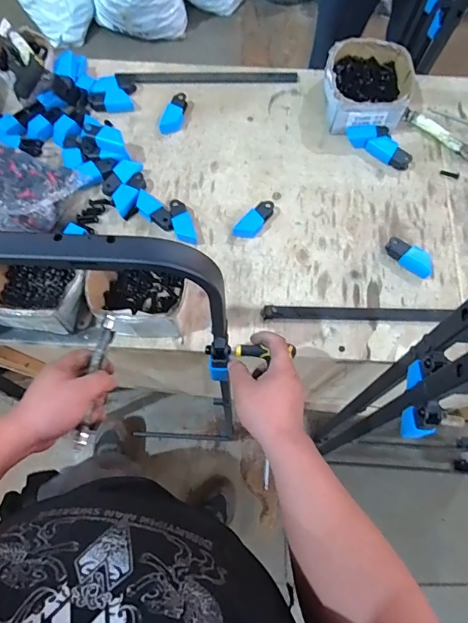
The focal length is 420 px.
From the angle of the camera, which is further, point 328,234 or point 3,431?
point 328,234

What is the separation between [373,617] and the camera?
0.330 meters

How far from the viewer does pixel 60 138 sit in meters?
0.819

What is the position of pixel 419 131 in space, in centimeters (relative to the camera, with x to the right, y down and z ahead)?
(38.5, -37.5, 87.6)

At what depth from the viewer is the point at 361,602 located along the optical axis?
1.122 ft

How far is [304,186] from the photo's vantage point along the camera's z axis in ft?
2.665

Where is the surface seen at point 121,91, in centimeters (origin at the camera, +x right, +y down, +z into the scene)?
(-22.9, -44.9, 85.7)

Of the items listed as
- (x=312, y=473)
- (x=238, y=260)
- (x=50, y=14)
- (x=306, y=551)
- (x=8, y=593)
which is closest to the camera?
(x=8, y=593)

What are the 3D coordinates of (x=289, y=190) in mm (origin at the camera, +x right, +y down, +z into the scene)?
(106, -232, 809)

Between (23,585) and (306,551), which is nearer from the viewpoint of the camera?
(23,585)

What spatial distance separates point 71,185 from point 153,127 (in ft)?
0.715

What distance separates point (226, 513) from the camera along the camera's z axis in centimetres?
128.7

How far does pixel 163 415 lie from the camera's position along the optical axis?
1.419 meters

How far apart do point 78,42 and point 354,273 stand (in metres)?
2.108

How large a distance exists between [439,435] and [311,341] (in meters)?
1.032

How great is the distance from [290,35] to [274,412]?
234.6 cm

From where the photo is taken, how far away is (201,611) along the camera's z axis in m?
0.284

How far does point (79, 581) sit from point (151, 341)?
1.462 feet

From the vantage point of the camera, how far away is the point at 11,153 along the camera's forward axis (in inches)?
29.71

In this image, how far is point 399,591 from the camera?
1.107ft

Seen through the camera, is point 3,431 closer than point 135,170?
Yes

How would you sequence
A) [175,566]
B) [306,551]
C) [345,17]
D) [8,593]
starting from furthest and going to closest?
[345,17]
[306,551]
[175,566]
[8,593]

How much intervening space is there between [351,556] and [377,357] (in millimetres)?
388
